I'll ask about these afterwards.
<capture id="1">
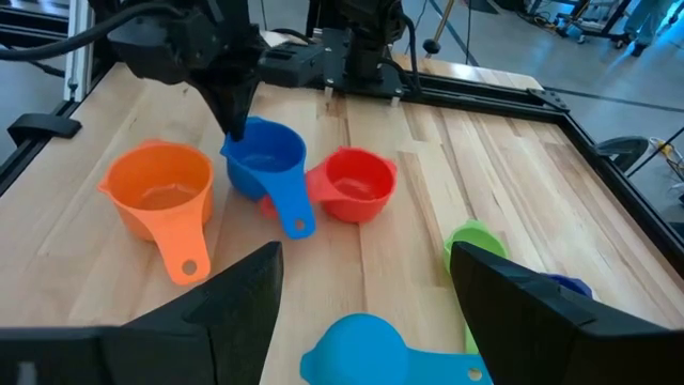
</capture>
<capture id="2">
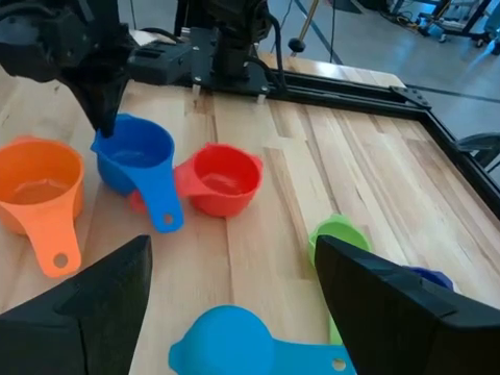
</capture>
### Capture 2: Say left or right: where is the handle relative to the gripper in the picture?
Left

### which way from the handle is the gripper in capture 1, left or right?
Right

